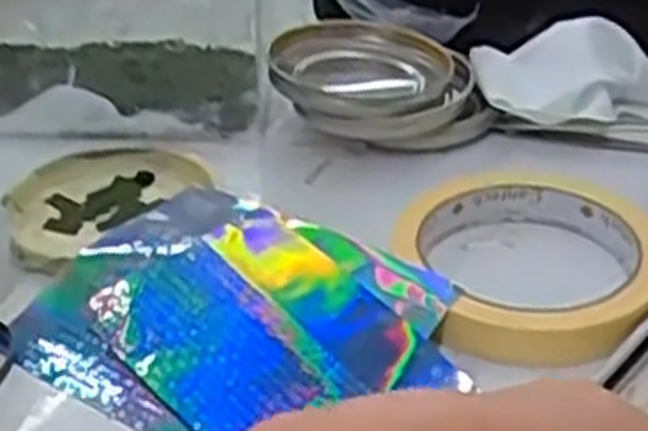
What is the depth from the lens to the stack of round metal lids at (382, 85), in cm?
51.5
